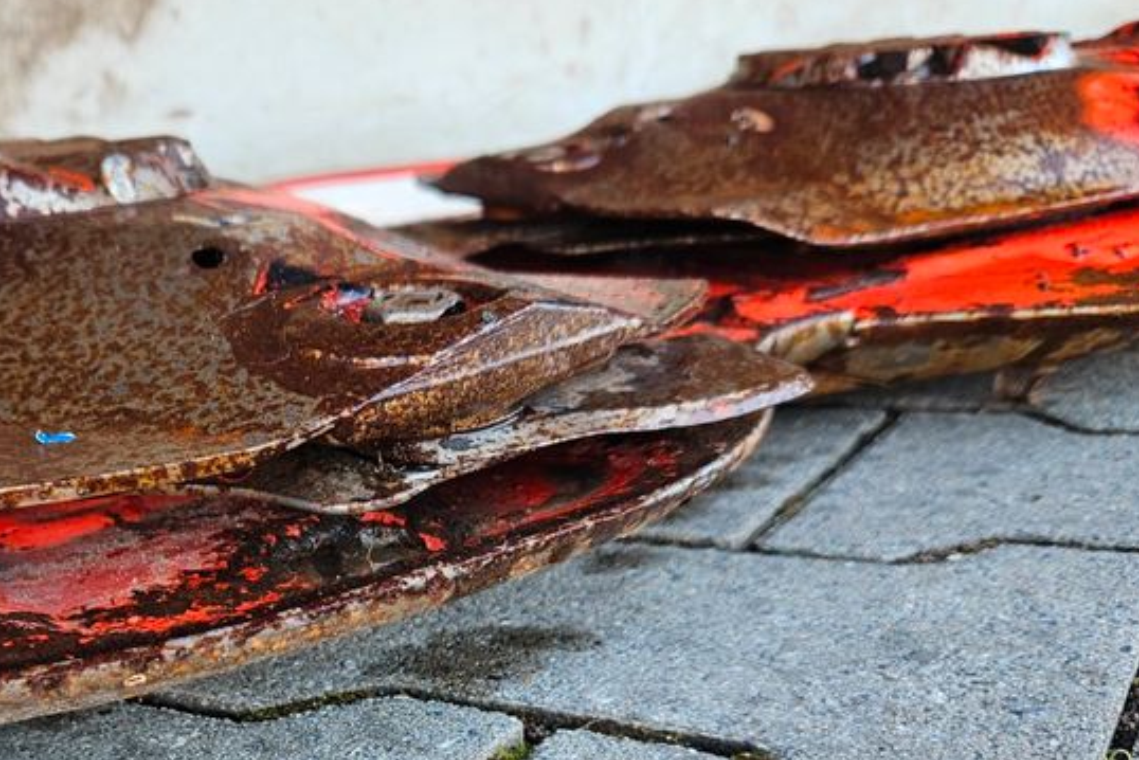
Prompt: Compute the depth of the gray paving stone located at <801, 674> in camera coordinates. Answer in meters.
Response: About 0.355 meters from the camera.

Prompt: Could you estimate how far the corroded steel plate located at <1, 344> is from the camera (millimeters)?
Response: That's 343 millimeters.

